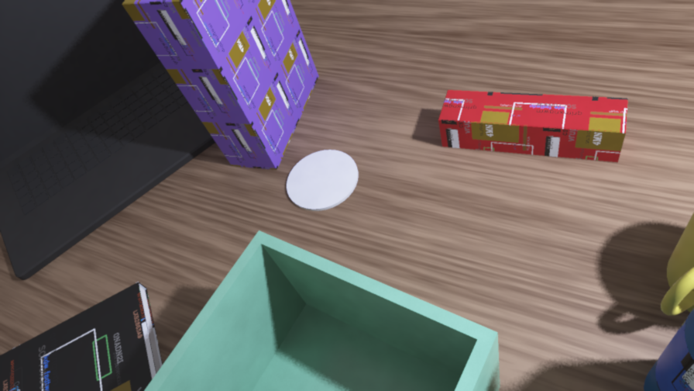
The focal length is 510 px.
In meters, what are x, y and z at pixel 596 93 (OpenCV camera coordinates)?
(0.276, -0.113, 0.563)

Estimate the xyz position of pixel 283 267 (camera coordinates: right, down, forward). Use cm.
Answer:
(-5.3, 6.0, 42.8)

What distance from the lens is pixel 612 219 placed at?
0.47 meters

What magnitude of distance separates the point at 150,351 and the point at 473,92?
42.2cm

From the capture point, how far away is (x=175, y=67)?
51.0cm

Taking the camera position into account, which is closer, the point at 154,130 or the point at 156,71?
the point at 154,130

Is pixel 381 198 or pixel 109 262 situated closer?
pixel 381 198

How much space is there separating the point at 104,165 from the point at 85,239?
109mm

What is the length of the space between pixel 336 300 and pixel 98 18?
0.57 metres

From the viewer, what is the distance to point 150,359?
0.49 metres

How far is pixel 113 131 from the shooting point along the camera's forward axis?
0.72 metres

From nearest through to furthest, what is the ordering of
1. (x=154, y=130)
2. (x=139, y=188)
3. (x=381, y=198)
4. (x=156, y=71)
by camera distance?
(x=381, y=198)
(x=139, y=188)
(x=154, y=130)
(x=156, y=71)

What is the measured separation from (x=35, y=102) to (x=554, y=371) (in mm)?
741

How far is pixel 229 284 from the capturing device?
1.281ft

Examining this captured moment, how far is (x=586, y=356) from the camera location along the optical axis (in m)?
0.41

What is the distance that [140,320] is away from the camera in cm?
51.7

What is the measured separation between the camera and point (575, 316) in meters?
0.43

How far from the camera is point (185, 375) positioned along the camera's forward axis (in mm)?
375

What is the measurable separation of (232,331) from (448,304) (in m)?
0.19

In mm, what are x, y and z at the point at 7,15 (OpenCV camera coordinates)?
(-443, -234, 663)

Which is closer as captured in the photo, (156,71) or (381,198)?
(381,198)

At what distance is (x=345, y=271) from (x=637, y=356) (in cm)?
24.2

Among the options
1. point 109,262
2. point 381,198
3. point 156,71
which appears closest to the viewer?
point 381,198
